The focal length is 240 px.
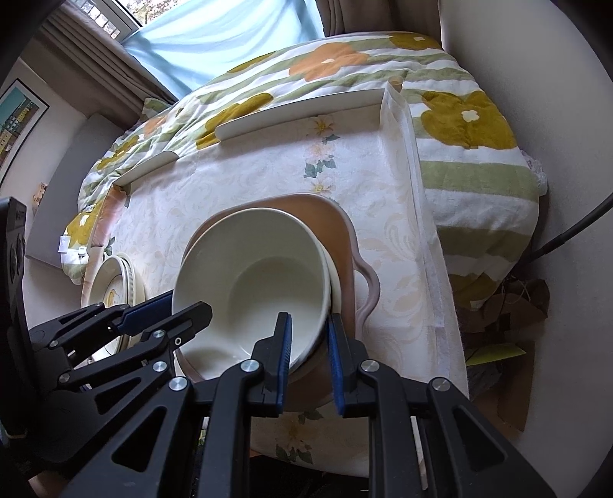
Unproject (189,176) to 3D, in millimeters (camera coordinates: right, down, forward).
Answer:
(-171, -123, 296)

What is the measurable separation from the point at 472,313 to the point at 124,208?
0.846 metres

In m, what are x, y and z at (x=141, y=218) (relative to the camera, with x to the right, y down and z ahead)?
(-0.276, -0.072, 0.318)

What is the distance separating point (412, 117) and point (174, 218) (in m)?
0.481

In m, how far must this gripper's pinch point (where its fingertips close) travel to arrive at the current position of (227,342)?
0.057

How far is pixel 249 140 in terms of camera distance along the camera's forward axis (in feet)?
0.883

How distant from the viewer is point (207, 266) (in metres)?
0.146

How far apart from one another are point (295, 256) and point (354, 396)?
8.9 centimetres

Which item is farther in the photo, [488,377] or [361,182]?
[488,377]

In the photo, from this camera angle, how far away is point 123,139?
932mm

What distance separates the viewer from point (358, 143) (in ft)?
0.718

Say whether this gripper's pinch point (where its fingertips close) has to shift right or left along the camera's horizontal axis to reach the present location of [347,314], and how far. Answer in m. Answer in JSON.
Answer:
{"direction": "right", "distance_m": 0.019}

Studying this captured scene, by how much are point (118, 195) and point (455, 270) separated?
0.737 m

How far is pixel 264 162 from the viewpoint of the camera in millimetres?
251

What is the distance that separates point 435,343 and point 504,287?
1.498 ft

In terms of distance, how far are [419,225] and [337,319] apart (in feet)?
0.287

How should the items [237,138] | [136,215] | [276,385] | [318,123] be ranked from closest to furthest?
[276,385] < [318,123] < [237,138] < [136,215]

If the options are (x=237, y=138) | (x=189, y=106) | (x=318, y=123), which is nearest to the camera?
(x=318, y=123)

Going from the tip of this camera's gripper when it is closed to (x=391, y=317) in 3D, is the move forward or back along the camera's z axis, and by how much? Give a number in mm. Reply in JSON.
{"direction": "forward", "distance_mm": 29}

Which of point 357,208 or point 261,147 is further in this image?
point 261,147

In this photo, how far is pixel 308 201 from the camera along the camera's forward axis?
147 millimetres

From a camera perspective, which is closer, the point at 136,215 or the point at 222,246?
the point at 222,246

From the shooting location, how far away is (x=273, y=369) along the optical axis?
0.072 meters

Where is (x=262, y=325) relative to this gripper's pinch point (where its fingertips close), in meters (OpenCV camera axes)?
(-0.029, 0.003, 0.013)

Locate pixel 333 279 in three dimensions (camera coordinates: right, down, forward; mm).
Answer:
(13, 9, 118)

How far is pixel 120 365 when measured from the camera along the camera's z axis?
7.0cm

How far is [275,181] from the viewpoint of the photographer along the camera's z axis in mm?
237
